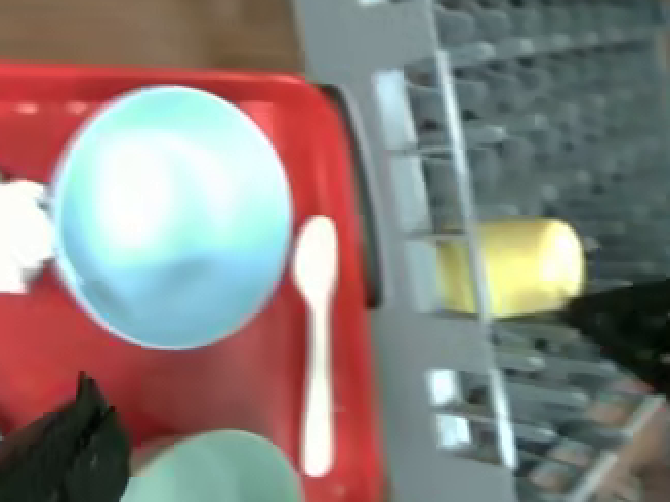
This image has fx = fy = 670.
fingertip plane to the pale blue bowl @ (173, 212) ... 9 in
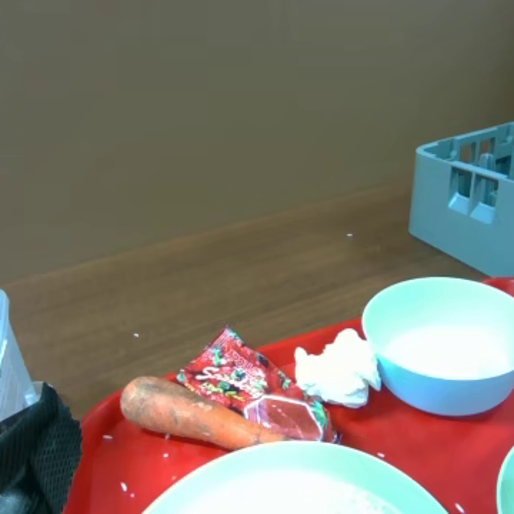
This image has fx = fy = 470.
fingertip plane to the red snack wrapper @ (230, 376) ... 8 in
